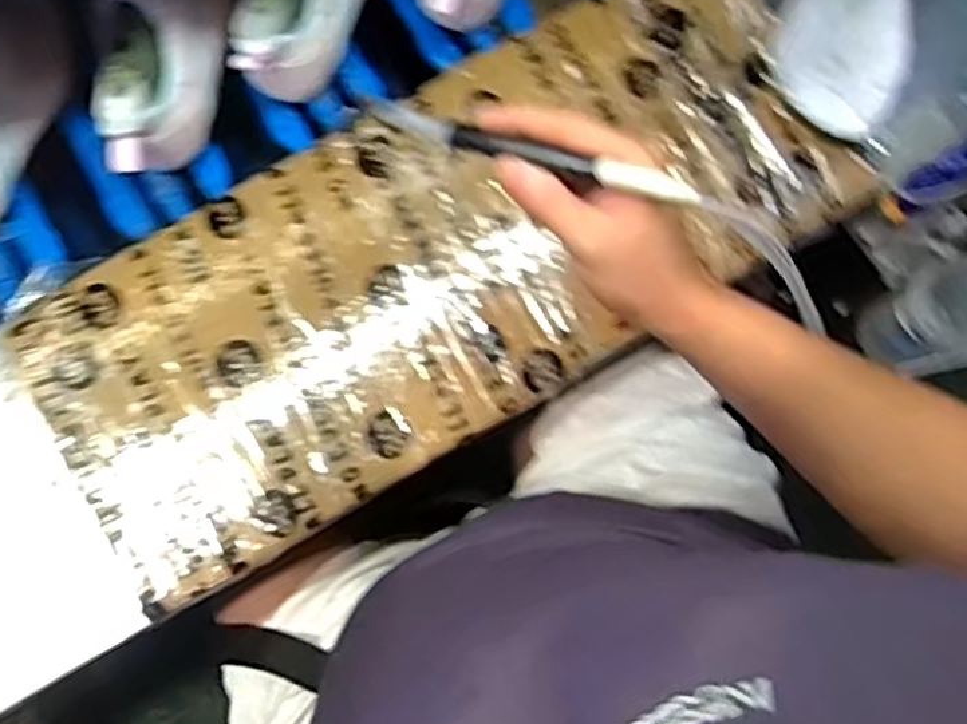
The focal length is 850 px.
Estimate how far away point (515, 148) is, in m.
0.424
